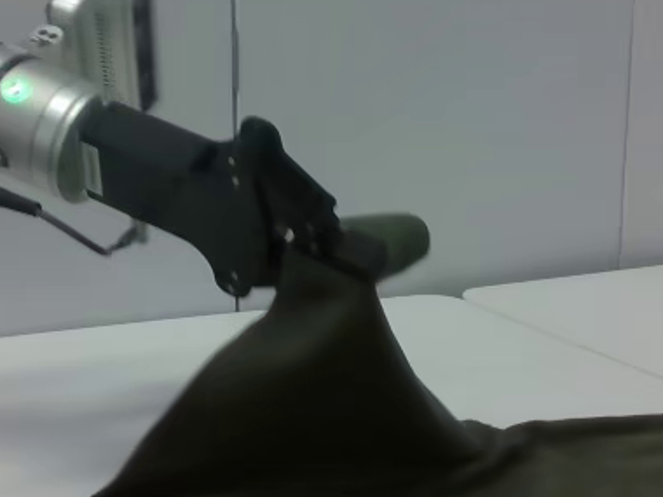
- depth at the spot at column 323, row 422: 506 millimetres
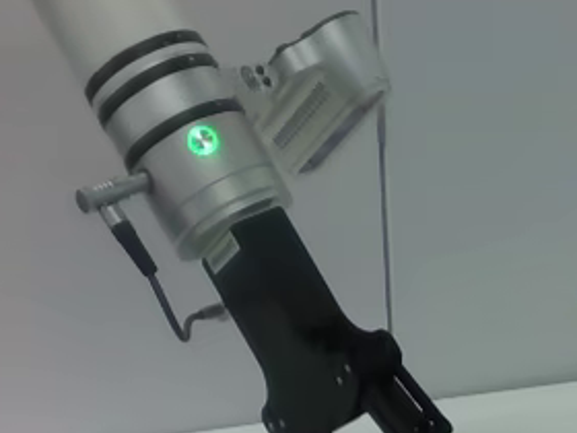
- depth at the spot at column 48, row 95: 789 millimetres
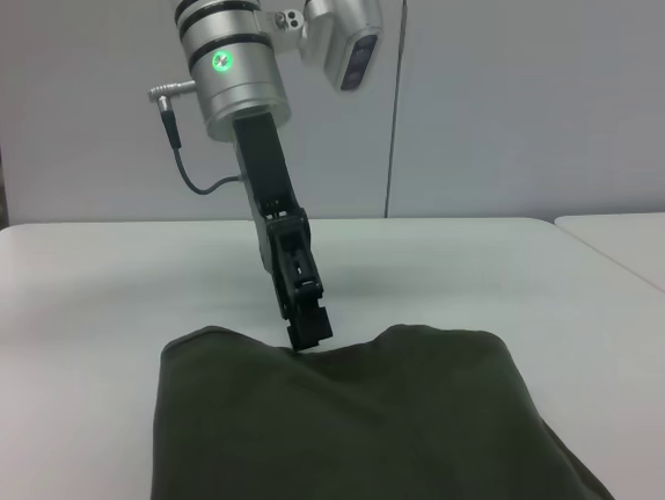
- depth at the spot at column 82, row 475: 365 millimetres
